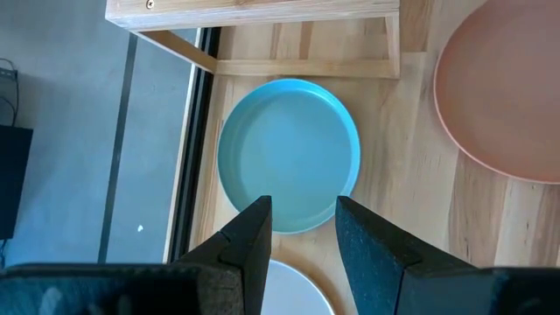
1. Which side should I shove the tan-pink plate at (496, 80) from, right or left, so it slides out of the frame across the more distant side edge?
Right
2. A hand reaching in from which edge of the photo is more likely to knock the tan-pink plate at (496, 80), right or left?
Right
